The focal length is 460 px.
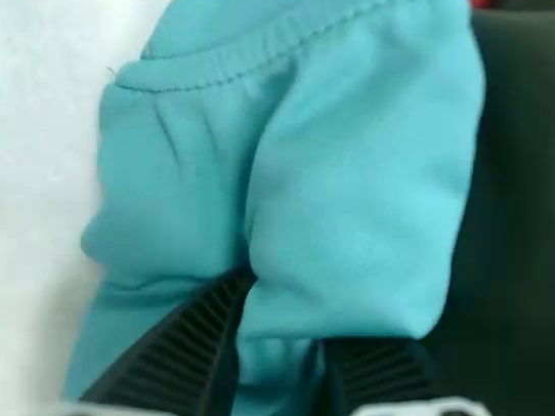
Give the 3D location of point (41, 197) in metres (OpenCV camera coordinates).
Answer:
(-0.069, -0.003, 0.141)

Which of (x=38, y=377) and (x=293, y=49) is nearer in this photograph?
(x=293, y=49)

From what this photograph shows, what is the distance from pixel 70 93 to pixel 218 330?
79mm

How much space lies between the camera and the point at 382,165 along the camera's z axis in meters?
0.106

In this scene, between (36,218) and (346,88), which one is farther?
(36,218)

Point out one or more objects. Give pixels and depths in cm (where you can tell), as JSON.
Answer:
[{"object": "bunched-up soft teal shirt", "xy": [355, 174], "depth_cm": 10.5}, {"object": "dark cloth shirt", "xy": [545, 205]}]

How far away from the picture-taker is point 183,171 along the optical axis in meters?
0.130

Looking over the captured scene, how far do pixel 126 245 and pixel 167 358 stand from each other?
5.0 cm

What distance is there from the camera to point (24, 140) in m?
0.137

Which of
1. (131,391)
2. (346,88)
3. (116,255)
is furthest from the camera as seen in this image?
(116,255)

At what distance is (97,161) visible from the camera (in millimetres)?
136

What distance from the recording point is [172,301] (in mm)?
138

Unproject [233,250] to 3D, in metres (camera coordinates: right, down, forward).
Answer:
(-0.013, 0.012, 0.134)

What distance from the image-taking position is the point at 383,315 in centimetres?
10.2

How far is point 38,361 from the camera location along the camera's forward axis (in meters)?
0.158

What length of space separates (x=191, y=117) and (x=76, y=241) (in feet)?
0.180

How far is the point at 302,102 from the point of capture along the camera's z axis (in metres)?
0.113
